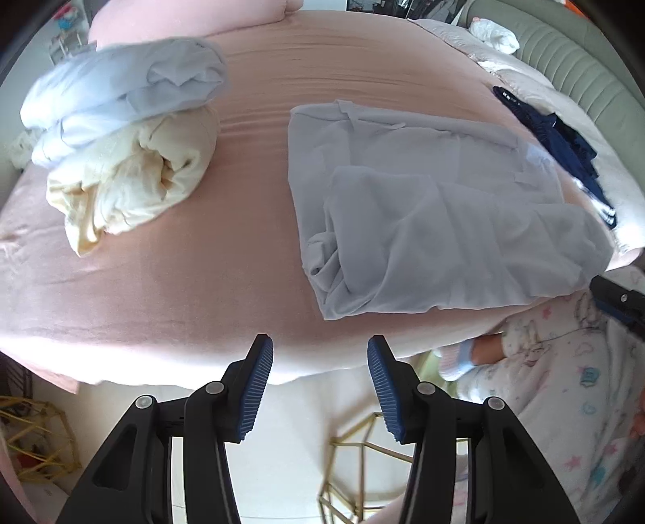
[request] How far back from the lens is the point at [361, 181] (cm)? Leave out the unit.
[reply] 13.6
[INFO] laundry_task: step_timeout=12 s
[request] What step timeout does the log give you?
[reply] 12 s
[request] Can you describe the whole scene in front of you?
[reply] A bed with a pink sheet fills most of the view, with folded white, cream and pale grey fabric lying on it. A padded green panel and a dark blue piece of fabric are at the upper right. A person in light patterned clothing is at the lower right, and gold wire-frame objects stand on the pale floor.
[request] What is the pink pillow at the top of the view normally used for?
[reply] It is normally used to support someone's head while they rest or sleep.
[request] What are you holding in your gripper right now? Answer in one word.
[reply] Nothing
